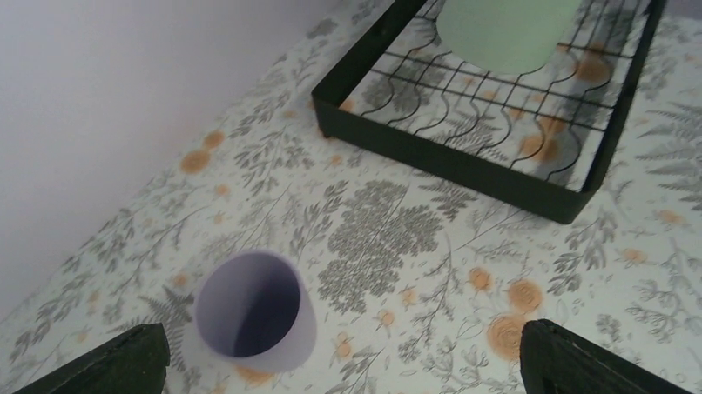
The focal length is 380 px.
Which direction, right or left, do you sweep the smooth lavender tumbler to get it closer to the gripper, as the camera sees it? right
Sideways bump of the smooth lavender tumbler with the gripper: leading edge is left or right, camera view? left
